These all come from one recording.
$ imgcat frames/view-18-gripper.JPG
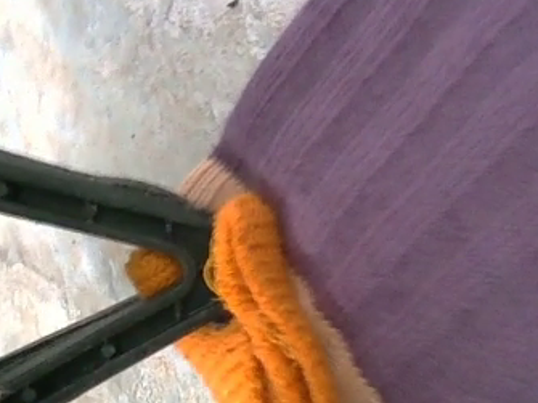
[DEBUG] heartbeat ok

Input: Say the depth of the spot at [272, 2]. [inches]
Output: Close to 5.2 inches.
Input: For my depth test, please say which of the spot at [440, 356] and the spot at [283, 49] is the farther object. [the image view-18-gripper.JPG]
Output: Looks like the spot at [283, 49].
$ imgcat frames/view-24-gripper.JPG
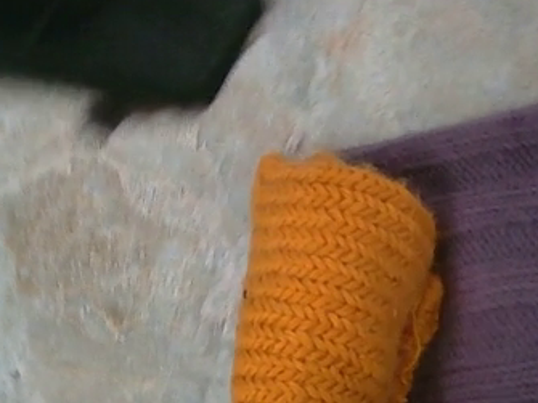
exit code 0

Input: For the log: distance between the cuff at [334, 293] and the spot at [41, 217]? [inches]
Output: Straight line: 4.1 inches.
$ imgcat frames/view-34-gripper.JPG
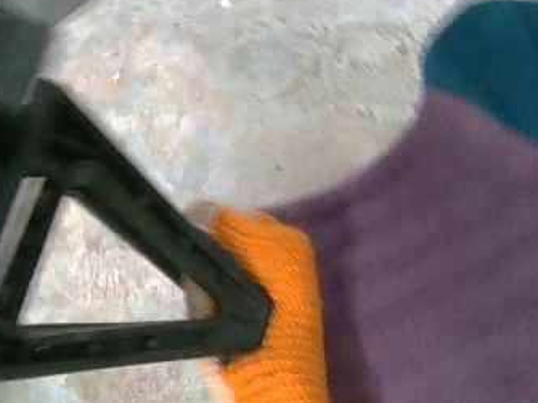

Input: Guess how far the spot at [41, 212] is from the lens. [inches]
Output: The spot at [41, 212] sits about 5.3 inches away.
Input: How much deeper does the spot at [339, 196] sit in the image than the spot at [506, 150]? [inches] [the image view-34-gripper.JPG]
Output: 1.1 inches more distance.
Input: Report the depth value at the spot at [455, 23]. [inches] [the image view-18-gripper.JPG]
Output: About 4.0 inches.
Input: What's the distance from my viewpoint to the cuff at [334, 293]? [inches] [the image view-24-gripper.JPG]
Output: Estimated at 3.3 inches.
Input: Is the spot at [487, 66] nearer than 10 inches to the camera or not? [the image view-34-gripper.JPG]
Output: yes
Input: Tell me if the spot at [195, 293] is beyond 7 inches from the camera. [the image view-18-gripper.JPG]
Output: no
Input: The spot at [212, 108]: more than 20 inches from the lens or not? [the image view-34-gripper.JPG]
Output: no
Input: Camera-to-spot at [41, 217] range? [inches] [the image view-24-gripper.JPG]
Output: It's about 6.3 inches away.
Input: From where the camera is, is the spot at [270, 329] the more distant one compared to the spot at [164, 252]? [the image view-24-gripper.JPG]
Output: no
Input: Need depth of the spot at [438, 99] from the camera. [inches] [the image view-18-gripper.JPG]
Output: I'd estimate 4.1 inches.
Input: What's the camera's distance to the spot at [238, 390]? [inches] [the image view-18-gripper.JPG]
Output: About 4.7 inches.
